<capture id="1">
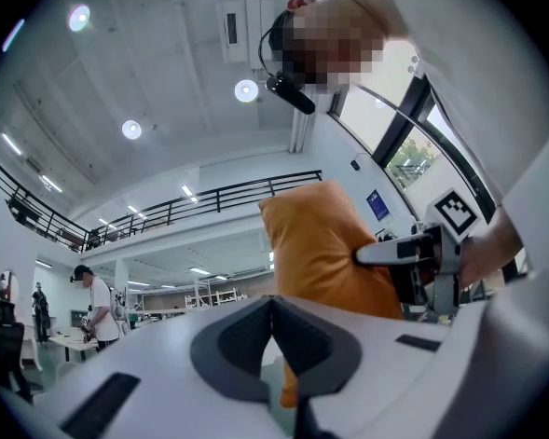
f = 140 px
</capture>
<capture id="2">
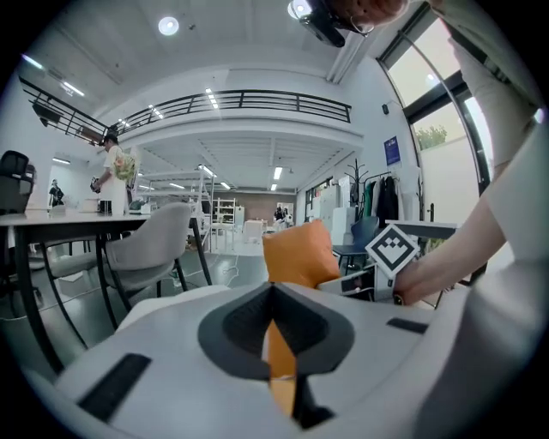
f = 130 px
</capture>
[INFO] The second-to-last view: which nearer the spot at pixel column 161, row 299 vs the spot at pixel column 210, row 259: the spot at pixel column 210, row 259
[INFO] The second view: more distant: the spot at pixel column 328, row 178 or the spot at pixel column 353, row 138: the spot at pixel column 328, row 178
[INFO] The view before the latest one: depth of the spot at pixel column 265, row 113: 12 ft
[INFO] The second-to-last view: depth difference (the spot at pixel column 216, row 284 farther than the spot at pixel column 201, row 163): 9 ft
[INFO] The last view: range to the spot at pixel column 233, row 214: 18 ft
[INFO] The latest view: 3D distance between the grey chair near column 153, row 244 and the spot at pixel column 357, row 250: 6 ft
